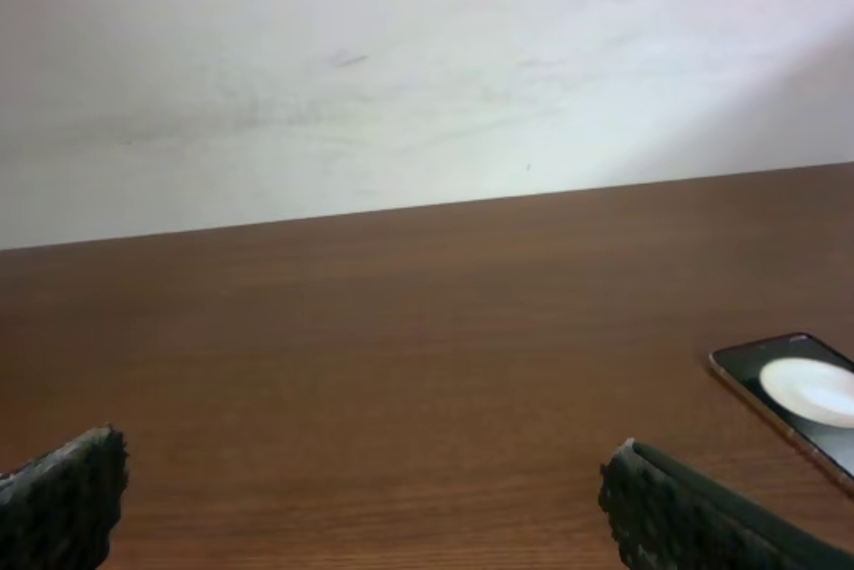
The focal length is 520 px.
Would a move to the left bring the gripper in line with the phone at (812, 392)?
nope
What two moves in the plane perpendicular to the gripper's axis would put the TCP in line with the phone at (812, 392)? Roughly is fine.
right: 25 cm / down: 11 cm
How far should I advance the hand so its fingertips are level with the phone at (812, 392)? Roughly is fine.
17 cm
